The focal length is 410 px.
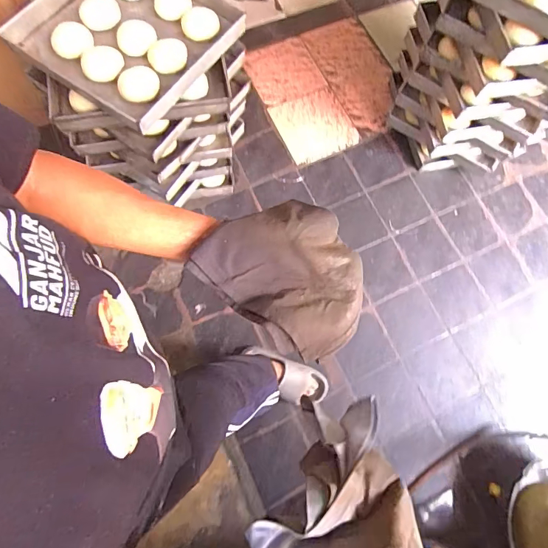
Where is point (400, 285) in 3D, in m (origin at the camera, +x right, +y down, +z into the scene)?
(0.472, 0.038, 1.537)

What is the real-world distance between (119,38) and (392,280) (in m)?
1.181

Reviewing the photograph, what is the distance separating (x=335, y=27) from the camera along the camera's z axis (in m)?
1.808

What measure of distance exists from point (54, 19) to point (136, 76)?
11.48 inches

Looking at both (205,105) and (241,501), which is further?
(241,501)

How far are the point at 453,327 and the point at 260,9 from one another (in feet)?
5.573

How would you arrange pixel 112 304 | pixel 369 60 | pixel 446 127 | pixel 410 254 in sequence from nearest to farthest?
pixel 112 304, pixel 446 127, pixel 410 254, pixel 369 60

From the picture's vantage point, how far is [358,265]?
0.539m

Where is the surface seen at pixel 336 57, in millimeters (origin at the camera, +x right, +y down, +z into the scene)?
(287, -990, 1811)

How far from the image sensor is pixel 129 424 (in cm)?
35.1

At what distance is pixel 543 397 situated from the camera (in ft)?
4.875

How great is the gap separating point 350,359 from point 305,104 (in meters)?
1.077

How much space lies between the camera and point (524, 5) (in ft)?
3.297

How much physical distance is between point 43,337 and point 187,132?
1053 millimetres

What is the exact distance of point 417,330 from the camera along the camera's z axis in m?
1.525

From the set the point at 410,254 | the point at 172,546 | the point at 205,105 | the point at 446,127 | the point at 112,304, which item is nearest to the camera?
the point at 112,304

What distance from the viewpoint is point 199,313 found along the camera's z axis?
1.460 meters

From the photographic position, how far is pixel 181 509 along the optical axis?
1296 mm

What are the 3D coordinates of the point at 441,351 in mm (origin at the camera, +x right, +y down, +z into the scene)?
(607, 277, 1516)

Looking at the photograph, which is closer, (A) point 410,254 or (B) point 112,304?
(B) point 112,304

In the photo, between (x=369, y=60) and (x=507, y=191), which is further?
(x=369, y=60)

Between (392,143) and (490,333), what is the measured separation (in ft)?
2.722

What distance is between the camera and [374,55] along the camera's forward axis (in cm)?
179.5
